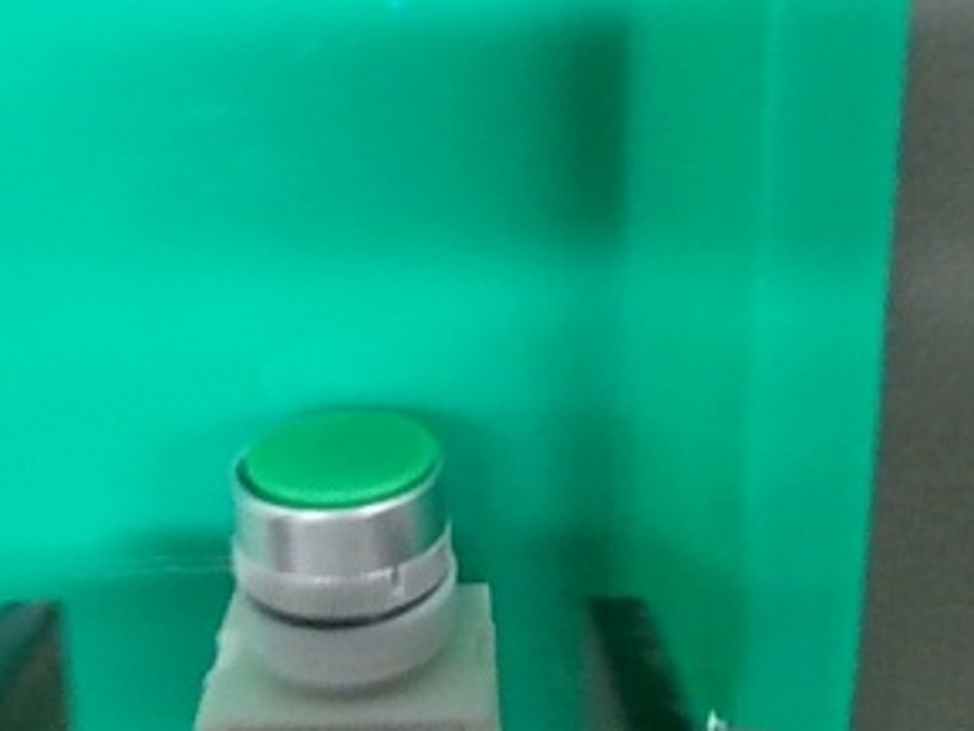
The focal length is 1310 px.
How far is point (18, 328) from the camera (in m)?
0.176
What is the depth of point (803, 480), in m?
0.144
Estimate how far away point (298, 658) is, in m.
0.158
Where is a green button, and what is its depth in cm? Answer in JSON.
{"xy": [335, 459], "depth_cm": 16.4}
